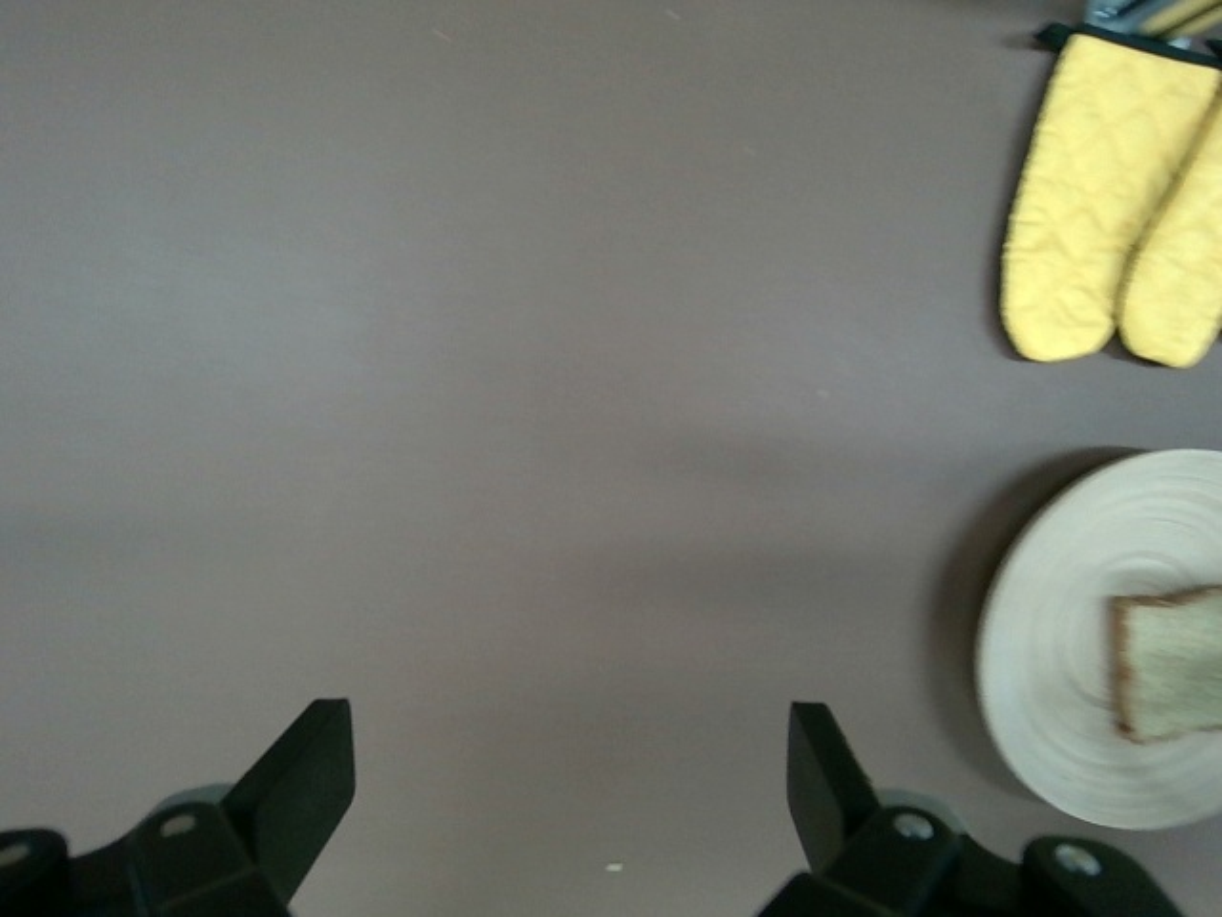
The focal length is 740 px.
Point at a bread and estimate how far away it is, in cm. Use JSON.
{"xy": [1169, 661], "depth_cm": 57.1}
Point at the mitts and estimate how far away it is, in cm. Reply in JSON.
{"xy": [1117, 201], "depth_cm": 53.9}
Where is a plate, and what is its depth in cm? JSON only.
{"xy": [1072, 629], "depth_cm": 58.0}
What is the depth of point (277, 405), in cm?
49.3
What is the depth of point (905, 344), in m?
0.549
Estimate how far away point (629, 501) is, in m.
0.533
